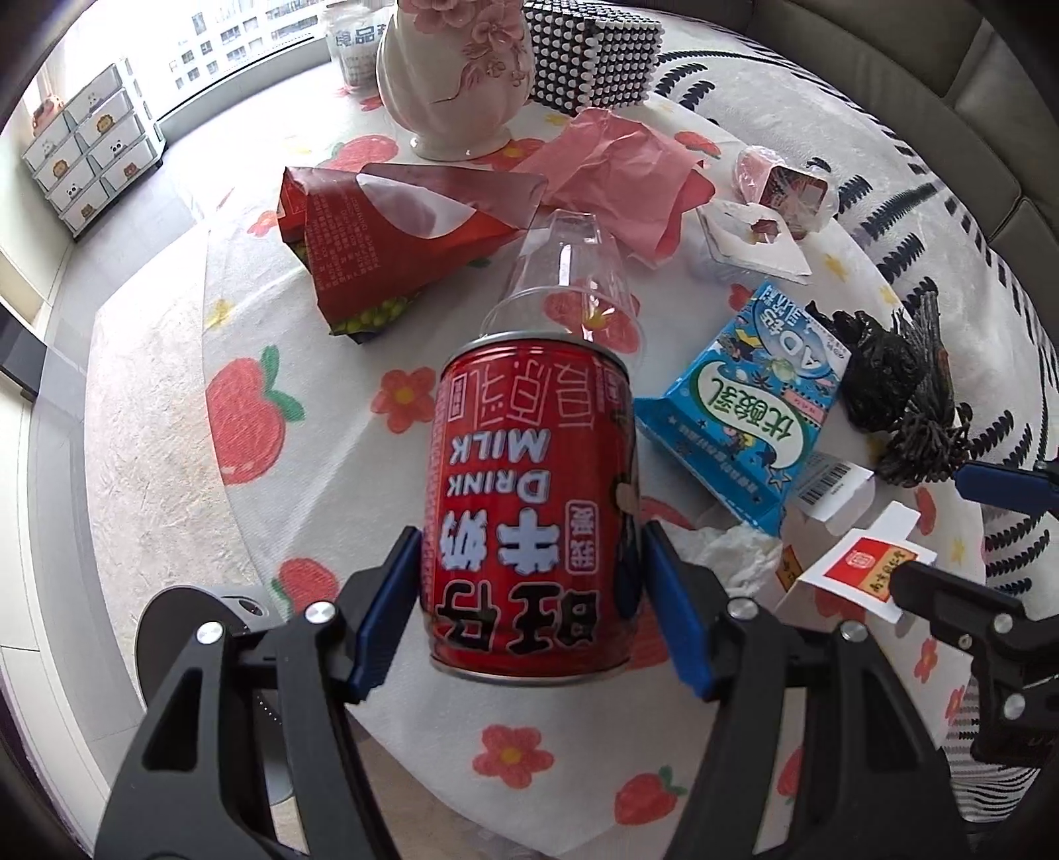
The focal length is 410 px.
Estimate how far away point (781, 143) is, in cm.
32.8
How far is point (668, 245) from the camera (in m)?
0.198
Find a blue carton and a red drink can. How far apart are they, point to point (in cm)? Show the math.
Blue carton: pixel (744, 413), depth: about 15.2 cm
Red drink can: pixel (531, 548), depth: about 8.7 cm
Gap across the image: about 9.4 cm
Depth gap = 15.2 - 8.7 = 6.5 cm
Total distance = sqrt(gap across the image^2 + depth gap^2) = sqrt(9.4^2 + 6.5^2) = 11.4 cm
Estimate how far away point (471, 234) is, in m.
0.187
